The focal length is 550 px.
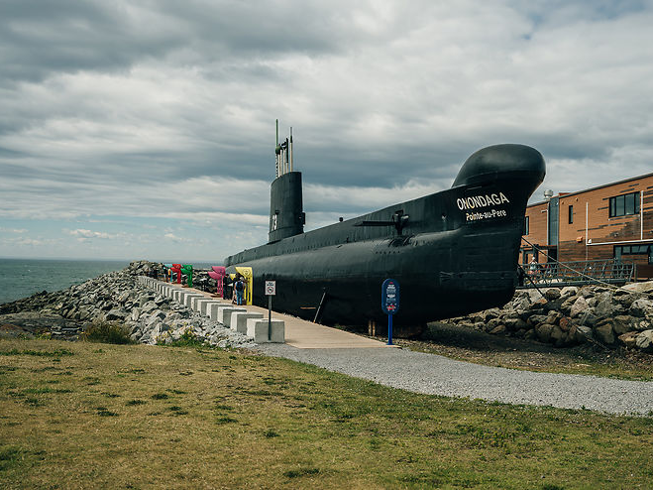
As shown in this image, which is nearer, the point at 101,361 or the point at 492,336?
the point at 101,361

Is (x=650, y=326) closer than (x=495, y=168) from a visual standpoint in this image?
No

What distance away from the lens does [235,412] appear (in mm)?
8220

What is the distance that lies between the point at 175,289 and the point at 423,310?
25.8 m

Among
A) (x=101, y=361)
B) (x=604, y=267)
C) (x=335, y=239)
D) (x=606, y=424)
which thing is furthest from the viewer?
(x=604, y=267)

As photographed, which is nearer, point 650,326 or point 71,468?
point 71,468

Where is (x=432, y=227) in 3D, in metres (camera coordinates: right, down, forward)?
(3.57, -0.58, 18.70)

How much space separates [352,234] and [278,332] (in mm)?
8367

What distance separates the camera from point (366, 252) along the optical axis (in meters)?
21.2

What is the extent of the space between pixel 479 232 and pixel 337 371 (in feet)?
24.4

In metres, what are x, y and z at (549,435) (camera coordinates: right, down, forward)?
(3.00, 2.57, 7.51)

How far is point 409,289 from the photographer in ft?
60.4

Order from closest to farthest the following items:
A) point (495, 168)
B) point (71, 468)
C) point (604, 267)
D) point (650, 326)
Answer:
1. point (71, 468)
2. point (495, 168)
3. point (650, 326)
4. point (604, 267)

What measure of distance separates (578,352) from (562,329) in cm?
219

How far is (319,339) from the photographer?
56.7 feet

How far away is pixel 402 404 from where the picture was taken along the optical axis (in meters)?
9.13

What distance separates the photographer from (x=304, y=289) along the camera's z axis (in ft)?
83.0

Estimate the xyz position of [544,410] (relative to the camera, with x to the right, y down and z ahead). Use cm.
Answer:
(353, 267, 901)

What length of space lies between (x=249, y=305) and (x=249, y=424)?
79.4ft

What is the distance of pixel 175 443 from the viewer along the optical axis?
21.4 feet

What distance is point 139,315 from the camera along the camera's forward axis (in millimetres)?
31477

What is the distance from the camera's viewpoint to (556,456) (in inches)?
262

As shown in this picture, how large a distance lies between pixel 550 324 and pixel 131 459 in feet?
63.2
